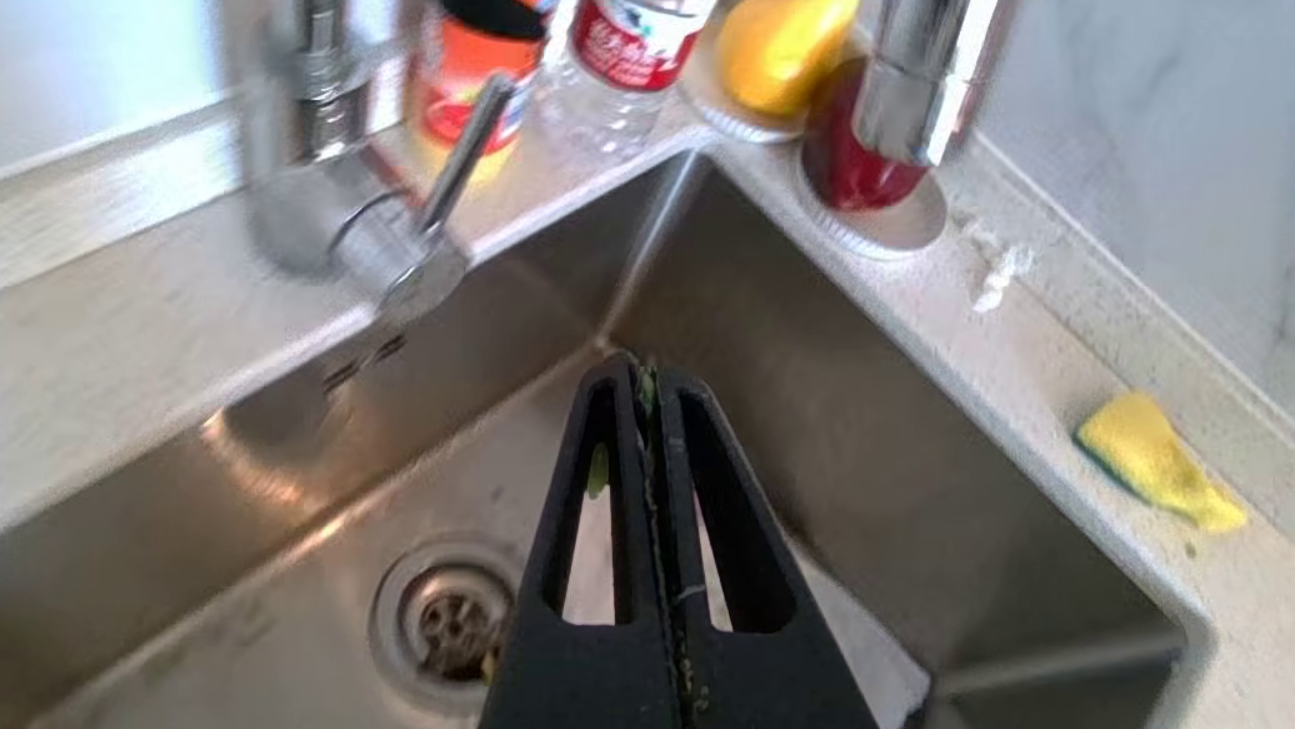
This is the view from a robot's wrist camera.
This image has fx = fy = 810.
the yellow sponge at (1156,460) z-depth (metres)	0.447
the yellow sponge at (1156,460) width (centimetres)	3.9
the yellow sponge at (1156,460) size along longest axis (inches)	3.7
